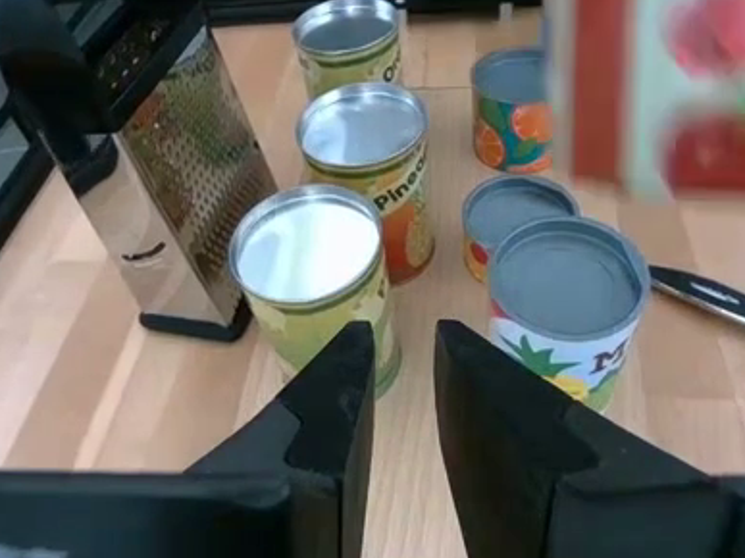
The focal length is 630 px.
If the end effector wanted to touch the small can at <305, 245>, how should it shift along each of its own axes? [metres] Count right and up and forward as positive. (-0.027, -0.042, 0.159)
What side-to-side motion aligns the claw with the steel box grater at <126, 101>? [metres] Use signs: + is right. -0.115
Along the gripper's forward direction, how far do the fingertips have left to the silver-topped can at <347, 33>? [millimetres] 312
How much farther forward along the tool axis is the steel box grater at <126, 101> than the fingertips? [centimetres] 20.7
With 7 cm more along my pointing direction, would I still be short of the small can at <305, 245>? Yes.
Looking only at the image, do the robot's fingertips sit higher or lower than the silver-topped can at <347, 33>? Lower.
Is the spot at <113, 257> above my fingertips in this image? Yes.
